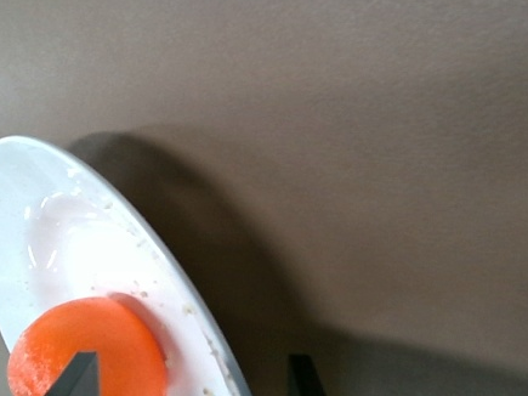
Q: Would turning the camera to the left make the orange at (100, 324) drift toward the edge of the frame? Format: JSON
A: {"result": "no"}
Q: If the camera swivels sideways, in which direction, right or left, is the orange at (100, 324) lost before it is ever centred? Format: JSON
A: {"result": "right"}
